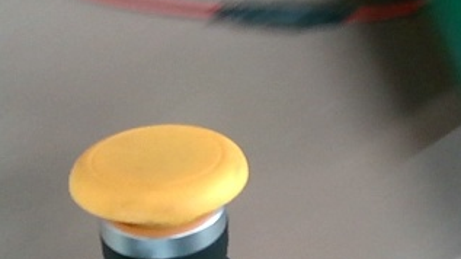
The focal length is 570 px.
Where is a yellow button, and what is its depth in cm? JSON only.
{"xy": [165, 175], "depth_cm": 12.3}
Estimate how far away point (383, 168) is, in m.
0.285
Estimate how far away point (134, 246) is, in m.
0.123
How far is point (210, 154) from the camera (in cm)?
13.0
